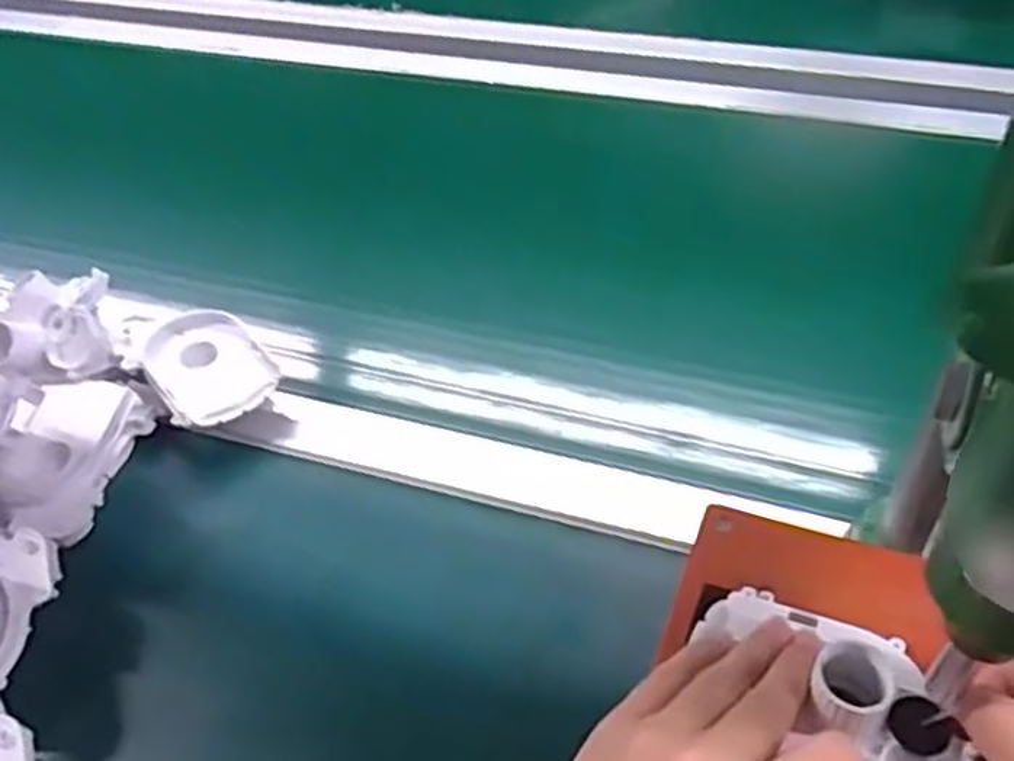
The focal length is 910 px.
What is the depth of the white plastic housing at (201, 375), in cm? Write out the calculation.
Edges: (177, 315), (238, 417)
Actual span ≈ 7.2 cm
Apparent span = √((238 - 177)² + (417 - 315)²) = 119 px
Depth = focal length · actual span / apparent span = 910 · 7.2 / 119 = 55.1 cm
